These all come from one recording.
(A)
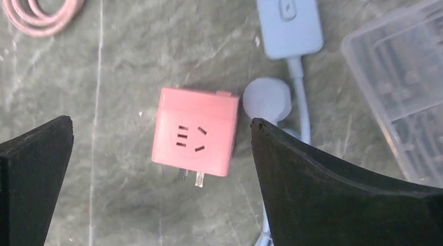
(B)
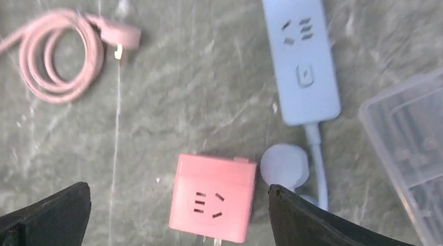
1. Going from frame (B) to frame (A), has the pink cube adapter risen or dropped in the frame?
risen
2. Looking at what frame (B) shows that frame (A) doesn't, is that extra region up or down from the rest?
up
